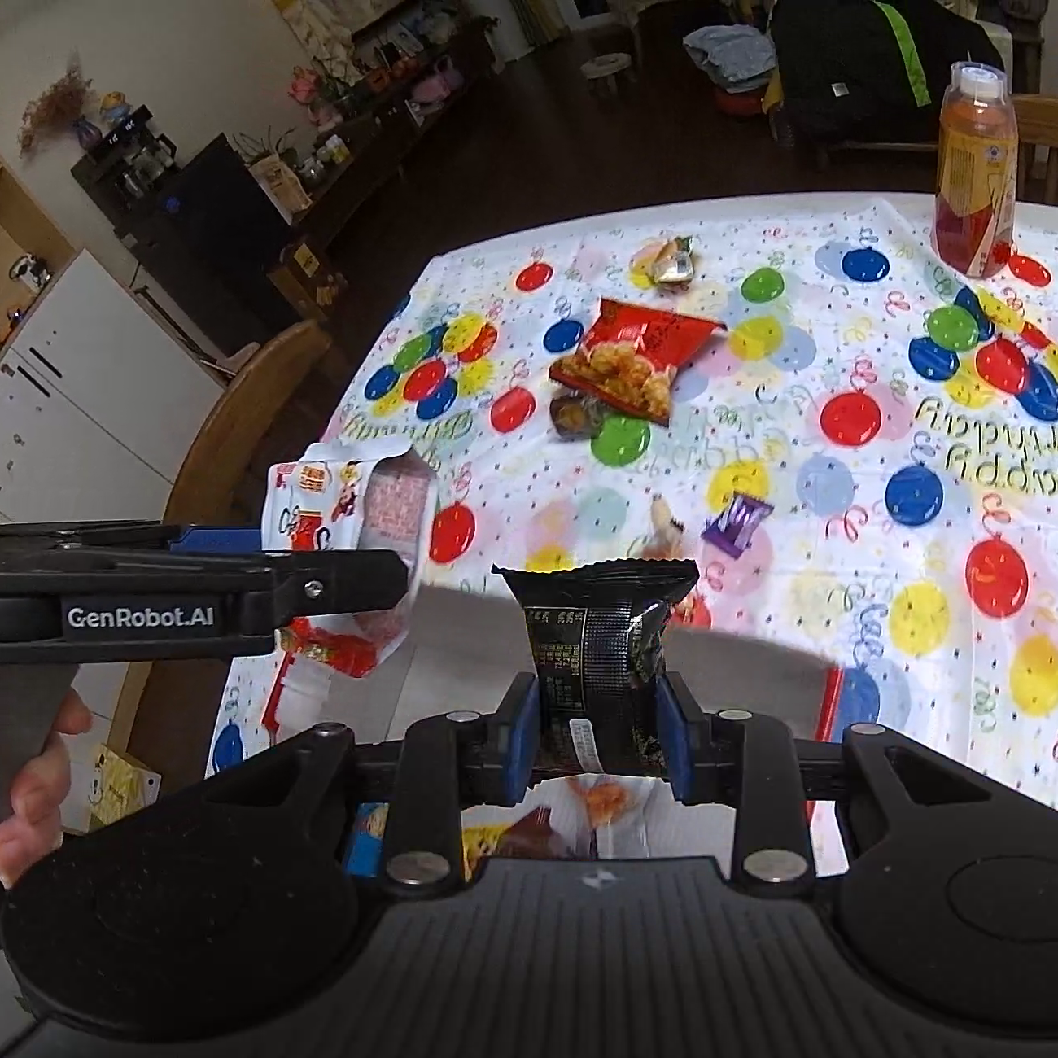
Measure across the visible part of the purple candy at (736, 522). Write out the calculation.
Real span: about 4.1 cm
Opposite edges: (719, 550), (753, 496)
Span in the image = sqrt((753 - 719)^2 + (550 - 496)^2) = 64 px
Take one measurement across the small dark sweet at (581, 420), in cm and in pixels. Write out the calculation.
Real span: about 4.0 cm
Opposite edges: (549, 406), (600, 428)
Span in the image = sqrt((600 - 549)^2 + (428 - 406)^2) = 56 px
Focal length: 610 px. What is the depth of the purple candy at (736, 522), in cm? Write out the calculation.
Distance from the camera = focal length * real span / span in the image = 610 * 4.1 / 64 = 39.1 cm
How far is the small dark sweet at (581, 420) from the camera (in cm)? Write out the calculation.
Distance from the camera = focal length * real span / span in the image = 610 * 4.0 / 56 = 43.6 cm
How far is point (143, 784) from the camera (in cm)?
132.7
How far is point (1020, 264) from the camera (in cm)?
40.2
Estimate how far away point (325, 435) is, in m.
0.557
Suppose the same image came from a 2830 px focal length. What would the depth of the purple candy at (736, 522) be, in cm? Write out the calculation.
Distance from the camera = focal length * real span / span in the image = 2830 * 4.1 / 64 = 181.3 cm
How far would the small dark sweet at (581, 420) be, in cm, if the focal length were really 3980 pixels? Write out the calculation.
Distance from the camera = focal length * real span / span in the image = 3980 * 4.0 / 56 = 284.3 cm
